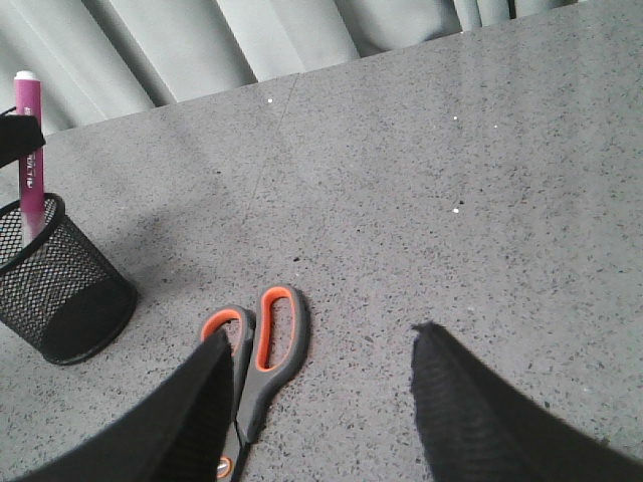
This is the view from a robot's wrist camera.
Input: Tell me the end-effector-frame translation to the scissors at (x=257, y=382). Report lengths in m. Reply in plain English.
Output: Your fingertips get to the scissors at (x=257, y=382) if you move the hand 0.04 meters to the left, 0.12 meters down and 0.14 meters forward.
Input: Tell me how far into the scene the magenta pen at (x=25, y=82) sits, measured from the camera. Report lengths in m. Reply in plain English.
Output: In camera coordinates, the magenta pen at (x=25, y=82) has a depth of 0.32 meters.
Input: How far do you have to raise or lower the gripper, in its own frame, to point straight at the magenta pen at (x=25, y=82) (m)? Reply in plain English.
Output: Looking through the wrist camera, the vertical separation between the gripper's forward line and the magenta pen at (x=25, y=82) is 0.05 meters up.
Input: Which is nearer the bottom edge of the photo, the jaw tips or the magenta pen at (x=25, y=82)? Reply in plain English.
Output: The jaw tips are closer to the bottom edge than the magenta pen at (x=25, y=82).
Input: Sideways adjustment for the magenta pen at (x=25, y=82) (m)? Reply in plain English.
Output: To be in line with the magenta pen at (x=25, y=82), the fingertips should slide 0.19 meters to the left.
